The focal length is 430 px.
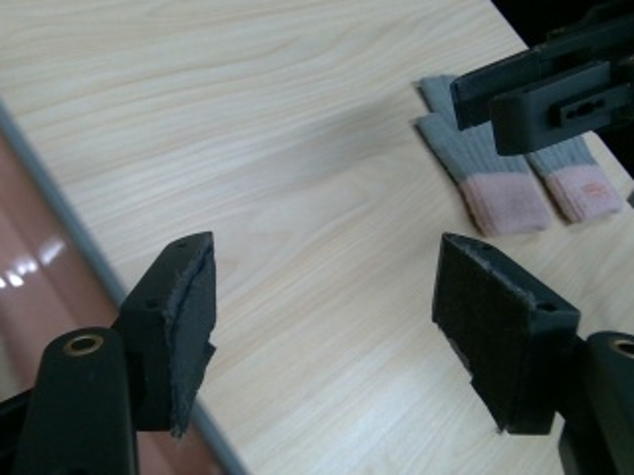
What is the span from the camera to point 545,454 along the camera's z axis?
29.5 centimetres

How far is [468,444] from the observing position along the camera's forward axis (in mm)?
272

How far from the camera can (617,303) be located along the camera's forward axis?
0.394m

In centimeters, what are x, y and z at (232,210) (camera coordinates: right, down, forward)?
(-5.2, -1.7, 26.3)

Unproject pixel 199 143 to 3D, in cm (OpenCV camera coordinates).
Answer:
(-7.6, -6.0, 27.1)

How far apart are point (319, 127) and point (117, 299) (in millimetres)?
225

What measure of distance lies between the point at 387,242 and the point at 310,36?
0.608ft

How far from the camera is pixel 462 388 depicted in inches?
11.29

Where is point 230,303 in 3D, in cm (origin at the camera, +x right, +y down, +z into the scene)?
(-4.9, 3.7, 24.0)

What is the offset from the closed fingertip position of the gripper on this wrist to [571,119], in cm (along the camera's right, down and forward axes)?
(9.2, -5.1, 5.1)

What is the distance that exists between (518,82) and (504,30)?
14.19 inches

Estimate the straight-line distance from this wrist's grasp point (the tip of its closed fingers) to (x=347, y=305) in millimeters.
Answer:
164

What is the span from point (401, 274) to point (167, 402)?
0.799ft

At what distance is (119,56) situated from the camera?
0.270 m

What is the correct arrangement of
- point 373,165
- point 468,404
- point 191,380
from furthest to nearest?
point 373,165 > point 468,404 > point 191,380

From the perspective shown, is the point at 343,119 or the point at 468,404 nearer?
the point at 468,404

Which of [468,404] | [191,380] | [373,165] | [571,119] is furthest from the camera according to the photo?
[373,165]

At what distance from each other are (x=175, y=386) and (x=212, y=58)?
281 mm

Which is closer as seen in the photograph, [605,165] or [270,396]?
[270,396]

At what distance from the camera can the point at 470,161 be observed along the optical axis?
1.182 feet

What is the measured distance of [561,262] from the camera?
0.383m

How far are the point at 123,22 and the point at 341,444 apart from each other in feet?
0.984

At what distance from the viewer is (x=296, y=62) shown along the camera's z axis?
33.7 centimetres

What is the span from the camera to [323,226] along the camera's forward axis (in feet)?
0.946

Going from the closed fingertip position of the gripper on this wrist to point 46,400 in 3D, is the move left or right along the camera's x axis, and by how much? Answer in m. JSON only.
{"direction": "left", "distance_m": 0.037}

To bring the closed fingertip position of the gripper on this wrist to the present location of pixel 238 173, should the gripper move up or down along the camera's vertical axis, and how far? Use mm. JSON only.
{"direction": "up", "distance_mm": 49}

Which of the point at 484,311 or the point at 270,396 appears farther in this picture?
the point at 270,396
